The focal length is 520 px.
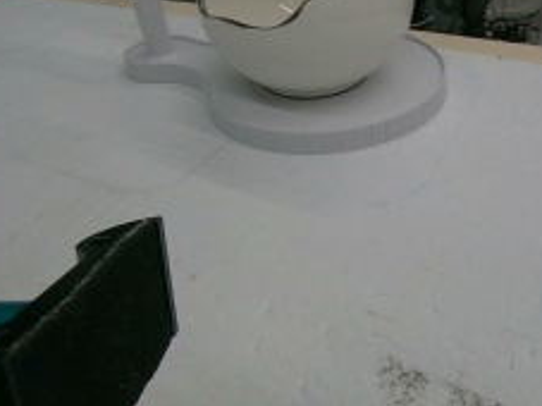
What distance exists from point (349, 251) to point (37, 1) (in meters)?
0.54

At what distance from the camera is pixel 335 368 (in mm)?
194

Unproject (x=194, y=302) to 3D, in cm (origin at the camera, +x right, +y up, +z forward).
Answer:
(-3.2, -4.3, 23.3)

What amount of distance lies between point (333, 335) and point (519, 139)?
0.578ft

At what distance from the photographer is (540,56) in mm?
406

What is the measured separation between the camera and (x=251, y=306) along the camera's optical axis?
8.88 inches

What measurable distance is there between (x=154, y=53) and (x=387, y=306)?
299mm

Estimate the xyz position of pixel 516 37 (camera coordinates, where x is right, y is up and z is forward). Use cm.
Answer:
(91.0, 61.8, 181.5)

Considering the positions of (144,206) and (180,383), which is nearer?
(180,383)

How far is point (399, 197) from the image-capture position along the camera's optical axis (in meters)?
0.27

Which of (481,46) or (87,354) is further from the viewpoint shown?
(481,46)

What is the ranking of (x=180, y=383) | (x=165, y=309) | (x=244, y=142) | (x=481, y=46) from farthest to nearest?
(x=481, y=46) → (x=244, y=142) → (x=180, y=383) → (x=165, y=309)

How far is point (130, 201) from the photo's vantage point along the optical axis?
0.984ft

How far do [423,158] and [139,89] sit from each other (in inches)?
8.93

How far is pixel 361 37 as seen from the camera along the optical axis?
0.946 ft

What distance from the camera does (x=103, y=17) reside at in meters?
0.55

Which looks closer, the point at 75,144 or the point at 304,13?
the point at 304,13

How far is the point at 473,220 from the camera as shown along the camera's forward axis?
0.801 ft

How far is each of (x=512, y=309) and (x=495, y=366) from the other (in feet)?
0.10

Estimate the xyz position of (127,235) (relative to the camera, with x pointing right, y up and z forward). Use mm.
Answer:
(-21, -5, 83)

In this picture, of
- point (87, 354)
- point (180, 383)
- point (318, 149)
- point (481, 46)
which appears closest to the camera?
point (87, 354)

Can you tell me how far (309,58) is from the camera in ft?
0.96
